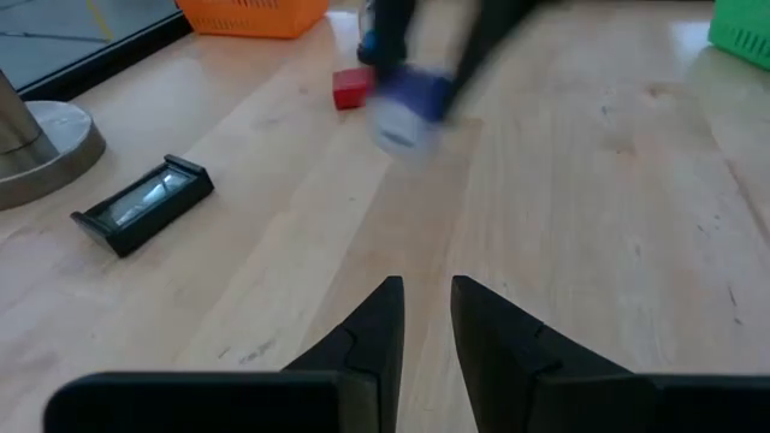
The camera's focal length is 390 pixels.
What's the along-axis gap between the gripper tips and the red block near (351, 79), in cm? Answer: About 20.9 centimeters.
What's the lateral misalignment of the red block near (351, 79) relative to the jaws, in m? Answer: My estimate is 0.038 meters to the left.
